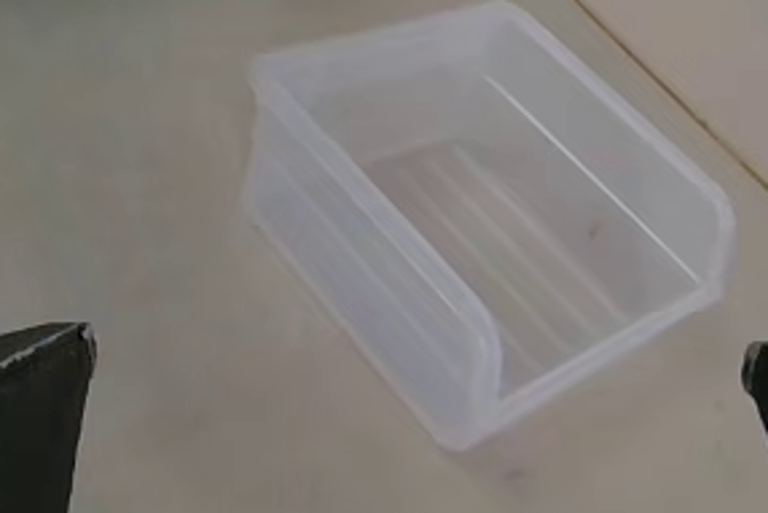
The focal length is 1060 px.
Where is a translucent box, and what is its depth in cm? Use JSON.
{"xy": [479, 208], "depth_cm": 32.3}
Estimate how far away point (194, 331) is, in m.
0.27
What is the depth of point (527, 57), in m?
0.32
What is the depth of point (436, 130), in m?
0.33
